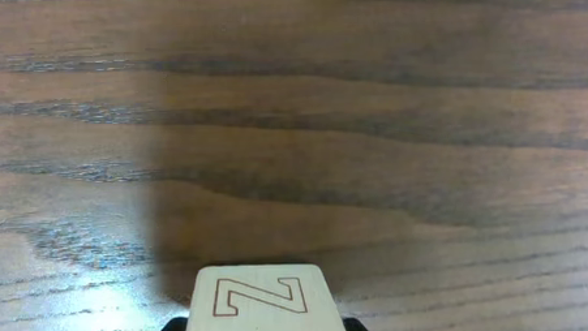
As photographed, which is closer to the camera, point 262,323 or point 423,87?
point 262,323

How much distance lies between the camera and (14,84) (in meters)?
0.090

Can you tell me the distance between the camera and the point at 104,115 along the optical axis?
9.4 centimetres

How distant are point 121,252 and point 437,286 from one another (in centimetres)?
8.0

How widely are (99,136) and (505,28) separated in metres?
0.096

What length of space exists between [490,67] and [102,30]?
3.50 inches

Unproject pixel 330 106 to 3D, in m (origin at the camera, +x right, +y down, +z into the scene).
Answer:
(0.008, -0.014, 0.100)

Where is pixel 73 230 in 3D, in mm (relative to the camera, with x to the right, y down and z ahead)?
(-53, 15, 96)

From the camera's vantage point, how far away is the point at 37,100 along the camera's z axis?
91mm

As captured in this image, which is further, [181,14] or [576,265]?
[576,265]

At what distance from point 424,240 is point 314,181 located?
1.27 inches

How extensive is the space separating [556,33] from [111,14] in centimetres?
10.1

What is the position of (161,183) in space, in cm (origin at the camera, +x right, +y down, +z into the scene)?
(-3.1, 0.4, 9.7)

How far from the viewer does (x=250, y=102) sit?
98 mm

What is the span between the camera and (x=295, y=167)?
3.98 inches

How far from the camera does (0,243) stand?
9.4cm

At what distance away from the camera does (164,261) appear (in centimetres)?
10.0

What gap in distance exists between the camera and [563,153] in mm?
110

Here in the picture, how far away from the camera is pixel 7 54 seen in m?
0.089
